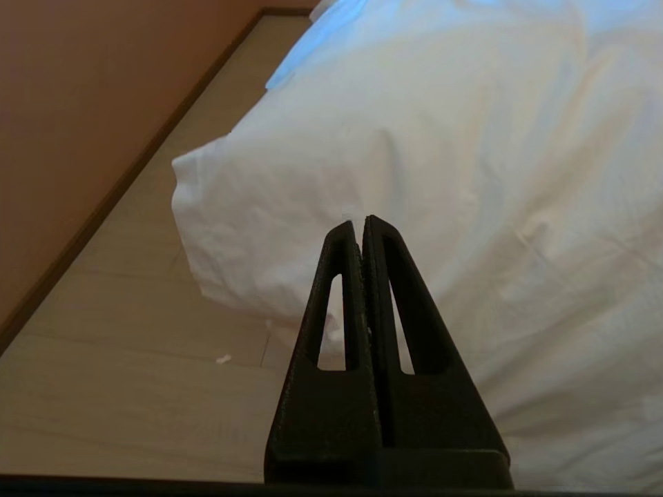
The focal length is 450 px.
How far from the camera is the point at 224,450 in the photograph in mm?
818

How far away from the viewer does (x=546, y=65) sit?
0.44 meters

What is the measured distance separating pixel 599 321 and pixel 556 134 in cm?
17.7

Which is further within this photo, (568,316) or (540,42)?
(540,42)

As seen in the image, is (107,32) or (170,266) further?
(107,32)

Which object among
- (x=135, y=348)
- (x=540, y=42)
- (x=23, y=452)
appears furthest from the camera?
(x=135, y=348)

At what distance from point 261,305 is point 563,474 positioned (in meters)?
0.37

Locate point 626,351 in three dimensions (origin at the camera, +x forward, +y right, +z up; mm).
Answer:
(420, 275, -96)

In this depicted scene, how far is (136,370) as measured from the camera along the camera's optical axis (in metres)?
0.93

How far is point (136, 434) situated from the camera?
84.2 cm

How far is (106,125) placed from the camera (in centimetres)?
129.2

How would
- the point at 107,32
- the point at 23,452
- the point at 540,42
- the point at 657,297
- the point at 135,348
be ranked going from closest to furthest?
the point at 657,297 → the point at 540,42 → the point at 23,452 → the point at 135,348 → the point at 107,32

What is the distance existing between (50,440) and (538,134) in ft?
3.16

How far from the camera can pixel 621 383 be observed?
43.1 centimetres

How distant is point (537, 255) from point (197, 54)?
174.9 centimetres

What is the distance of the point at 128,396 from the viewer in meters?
0.89

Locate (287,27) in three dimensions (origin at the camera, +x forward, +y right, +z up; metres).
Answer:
(2.255, -0.220, 1.110)

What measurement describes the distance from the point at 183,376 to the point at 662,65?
90.3 cm

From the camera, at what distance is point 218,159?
1.521 ft

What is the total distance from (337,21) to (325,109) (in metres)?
0.18

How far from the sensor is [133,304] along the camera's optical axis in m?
1.05

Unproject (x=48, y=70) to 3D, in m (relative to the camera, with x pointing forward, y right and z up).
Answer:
(1.079, -0.691, 0.435)

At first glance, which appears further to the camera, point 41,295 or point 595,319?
point 41,295
